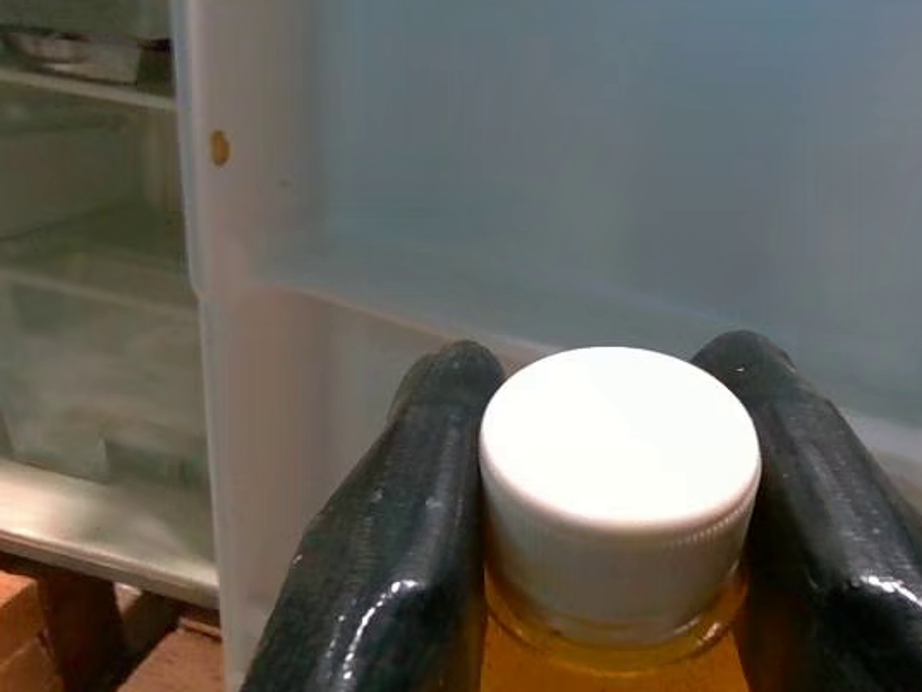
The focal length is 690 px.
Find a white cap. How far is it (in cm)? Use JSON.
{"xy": [620, 454], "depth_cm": 6.6}
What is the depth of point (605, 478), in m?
0.06
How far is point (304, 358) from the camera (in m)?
0.39
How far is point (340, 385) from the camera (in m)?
0.40
